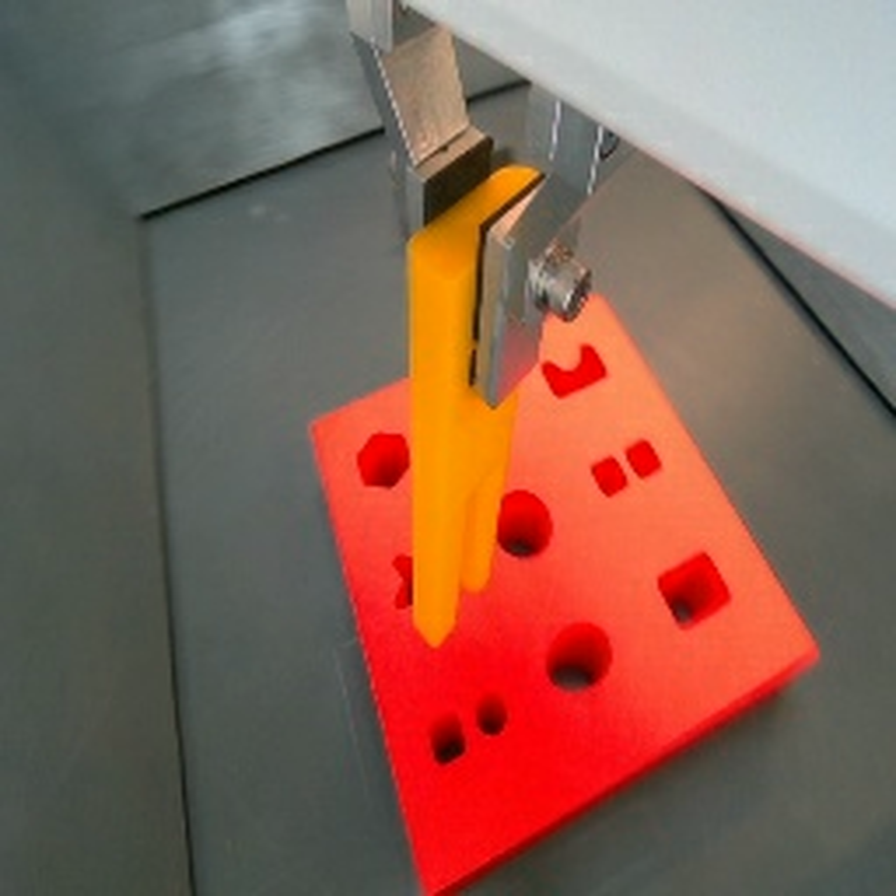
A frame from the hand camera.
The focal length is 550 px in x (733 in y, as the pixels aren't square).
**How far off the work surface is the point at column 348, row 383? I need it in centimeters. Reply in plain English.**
Relative to the work surface, the height of the point at column 348, row 383 is 0.0 cm.

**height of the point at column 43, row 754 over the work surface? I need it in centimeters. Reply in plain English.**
The point at column 43, row 754 is 6.3 cm above the work surface.

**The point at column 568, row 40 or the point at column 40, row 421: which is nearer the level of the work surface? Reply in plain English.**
The one that's lower is the point at column 40, row 421.

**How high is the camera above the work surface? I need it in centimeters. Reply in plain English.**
The camera is 34.3 cm above the work surface.

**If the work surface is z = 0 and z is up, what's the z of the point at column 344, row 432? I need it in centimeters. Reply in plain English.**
The point at column 344, row 432 is 5.0 cm above the work surface.

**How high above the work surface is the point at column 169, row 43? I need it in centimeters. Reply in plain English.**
The point at column 169, row 43 is 9.5 cm above the work surface.

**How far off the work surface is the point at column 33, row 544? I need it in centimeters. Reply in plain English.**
The point at column 33, row 544 is 6.9 cm above the work surface.

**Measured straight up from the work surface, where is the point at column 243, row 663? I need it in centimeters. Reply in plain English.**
The point at column 243, row 663 is 0.0 cm above the work surface.

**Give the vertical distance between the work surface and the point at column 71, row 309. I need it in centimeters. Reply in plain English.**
Measured up from the work surface, the point at column 71, row 309 is at 5.4 cm.

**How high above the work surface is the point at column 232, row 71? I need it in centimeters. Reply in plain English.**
The point at column 232, row 71 is 6.7 cm above the work surface.

